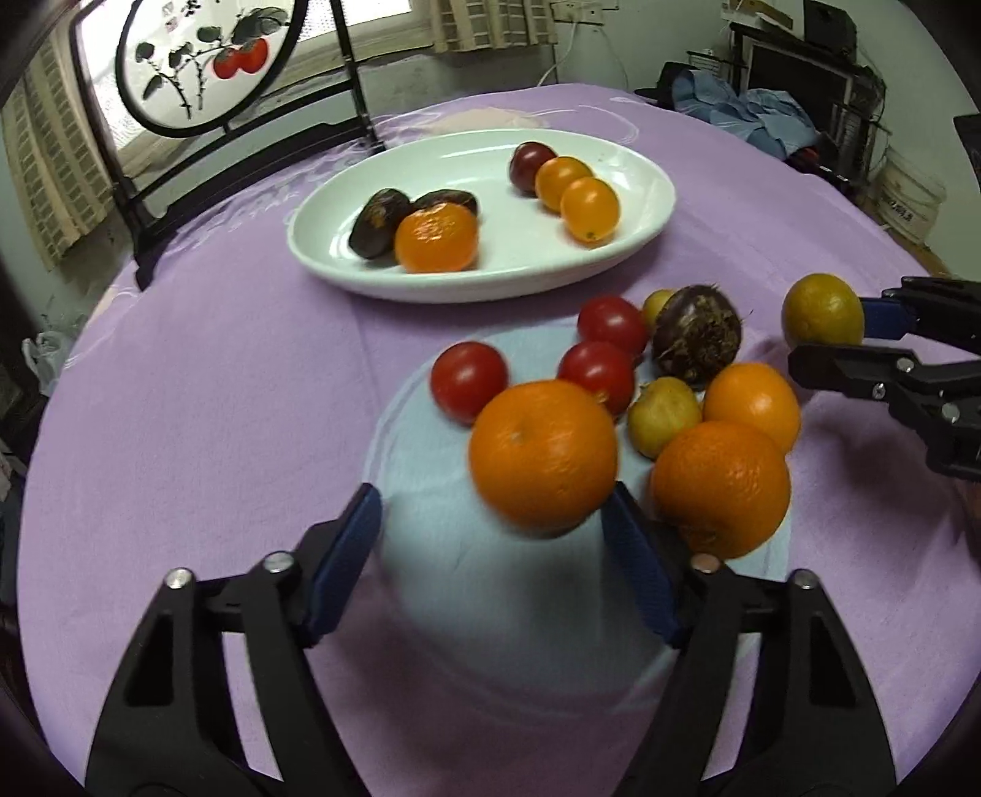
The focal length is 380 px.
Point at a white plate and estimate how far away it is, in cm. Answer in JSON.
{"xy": [430, 164], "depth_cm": 28.7}
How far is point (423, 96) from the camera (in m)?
0.825
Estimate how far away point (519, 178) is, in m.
0.230
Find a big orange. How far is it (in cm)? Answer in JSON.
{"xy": [543, 441], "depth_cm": 9.8}
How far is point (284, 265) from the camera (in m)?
0.235
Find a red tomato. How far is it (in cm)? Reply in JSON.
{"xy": [468, 374], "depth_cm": 13.0}
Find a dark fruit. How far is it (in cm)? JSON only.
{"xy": [696, 338], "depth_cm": 11.9}
